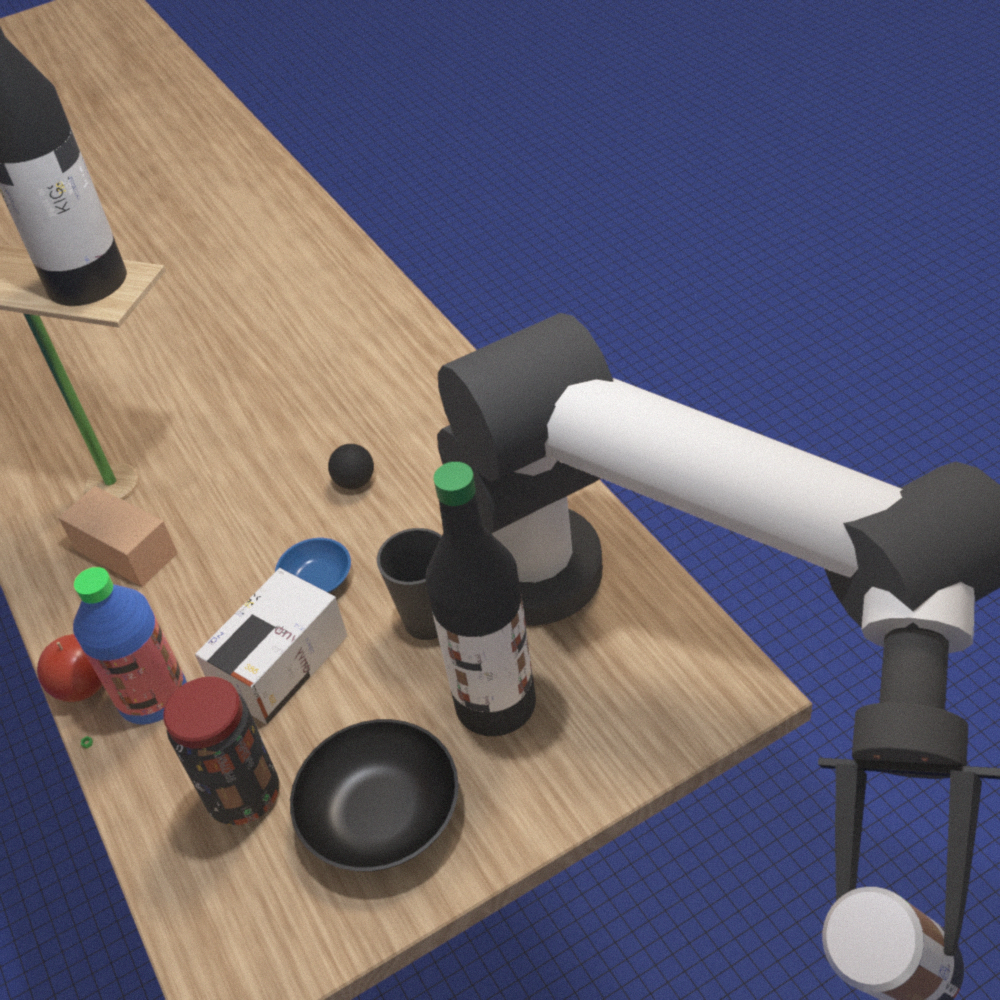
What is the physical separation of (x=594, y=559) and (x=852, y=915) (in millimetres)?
468

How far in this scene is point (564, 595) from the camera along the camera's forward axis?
1193 mm

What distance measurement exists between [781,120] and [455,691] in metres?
2.35

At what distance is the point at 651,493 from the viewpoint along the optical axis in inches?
39.74

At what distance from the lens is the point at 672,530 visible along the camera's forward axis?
7.191ft

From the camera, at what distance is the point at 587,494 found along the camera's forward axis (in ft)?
4.35

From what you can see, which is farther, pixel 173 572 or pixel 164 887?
pixel 173 572

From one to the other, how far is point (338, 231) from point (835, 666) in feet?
3.31

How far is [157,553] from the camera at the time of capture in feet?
4.27

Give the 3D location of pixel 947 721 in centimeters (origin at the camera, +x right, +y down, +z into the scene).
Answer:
(31.8, 15.8, 88.9)

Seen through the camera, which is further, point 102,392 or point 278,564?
point 102,392

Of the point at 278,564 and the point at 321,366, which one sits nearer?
the point at 278,564

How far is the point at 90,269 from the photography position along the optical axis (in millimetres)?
1129

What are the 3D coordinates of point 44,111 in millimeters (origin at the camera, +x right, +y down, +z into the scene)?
(-375, -320, 1028)

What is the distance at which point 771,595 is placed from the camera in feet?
6.80

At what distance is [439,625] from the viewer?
1.04 m

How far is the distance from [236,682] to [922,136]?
7.936 feet
